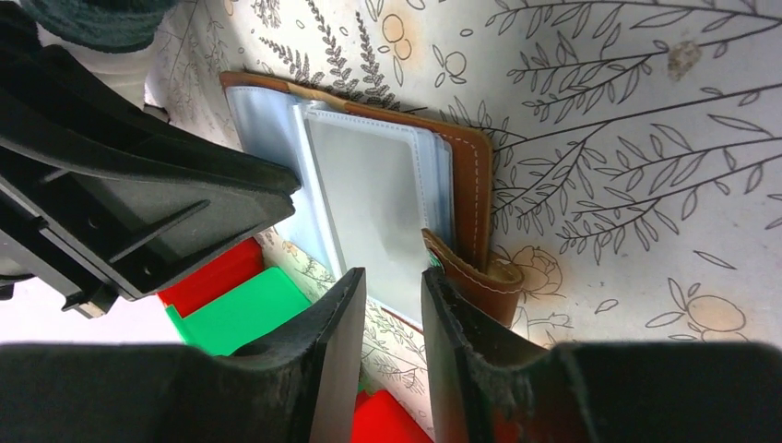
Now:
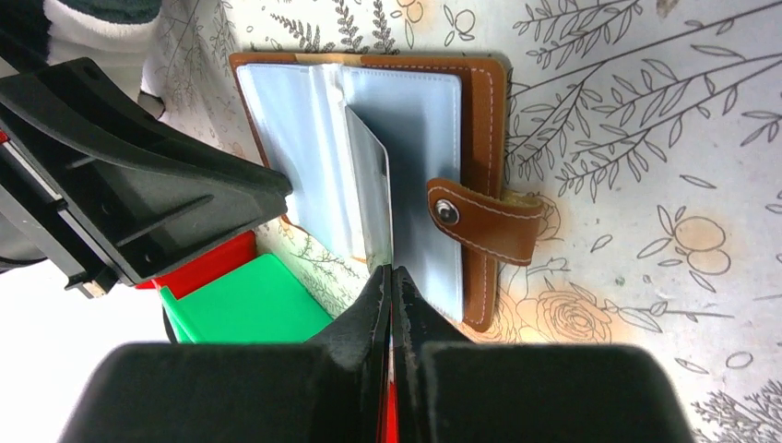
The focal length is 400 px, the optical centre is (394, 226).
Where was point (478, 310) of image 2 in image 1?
hidden
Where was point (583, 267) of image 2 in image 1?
[587, 326]
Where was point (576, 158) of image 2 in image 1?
[578, 218]
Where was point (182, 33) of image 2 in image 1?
[178, 48]
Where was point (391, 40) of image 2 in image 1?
[380, 75]
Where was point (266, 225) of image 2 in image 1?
[271, 239]
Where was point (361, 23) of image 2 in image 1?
[349, 55]
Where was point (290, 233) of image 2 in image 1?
[294, 251]
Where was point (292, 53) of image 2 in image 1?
[282, 81]
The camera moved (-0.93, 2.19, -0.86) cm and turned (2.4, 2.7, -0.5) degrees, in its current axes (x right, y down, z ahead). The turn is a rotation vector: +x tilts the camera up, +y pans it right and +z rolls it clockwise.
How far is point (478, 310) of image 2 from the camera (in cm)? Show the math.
Same point in image 1: hidden, so can't triangulate
Depth by eye ≈ 15.7 cm
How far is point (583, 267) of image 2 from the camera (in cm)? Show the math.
Same point in image 1: (587, 326)
Lens distortion: small
Corrected for the turn = (587, 326) rotated by (-2.4, -2.7, 0.5) degrees = (565, 343)
Disparity in y = 343 − 267 = 76 px
Pixels from centre = 343 − 226 = 117 px
Depth = (focal length × move down − pixels from centre × move ahead) / disparity = (400 × 2.19 − 117 × (-0.86)) / 76 = (876 − (-100.62)) / 76 = 976.62 / 76 = 12.9 cm
